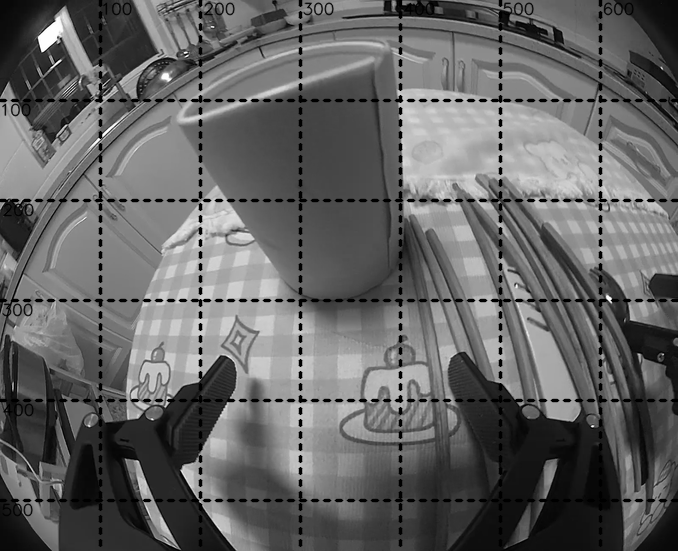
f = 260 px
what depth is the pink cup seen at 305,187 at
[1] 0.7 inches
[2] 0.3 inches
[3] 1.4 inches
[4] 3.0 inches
[4] 3.0 inches
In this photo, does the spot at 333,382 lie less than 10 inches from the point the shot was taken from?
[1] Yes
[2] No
[1] Yes
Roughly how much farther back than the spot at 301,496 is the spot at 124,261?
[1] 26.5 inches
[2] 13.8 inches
[1] 26.5 inches
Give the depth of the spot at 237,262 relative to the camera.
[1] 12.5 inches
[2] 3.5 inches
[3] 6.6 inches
[3] 6.6 inches
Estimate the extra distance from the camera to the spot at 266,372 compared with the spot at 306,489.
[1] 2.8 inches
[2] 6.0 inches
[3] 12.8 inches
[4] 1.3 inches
[4] 1.3 inches
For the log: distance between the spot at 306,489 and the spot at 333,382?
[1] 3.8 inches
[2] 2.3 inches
[2] 2.3 inches
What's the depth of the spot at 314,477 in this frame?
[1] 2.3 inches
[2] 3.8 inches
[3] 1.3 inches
[2] 3.8 inches
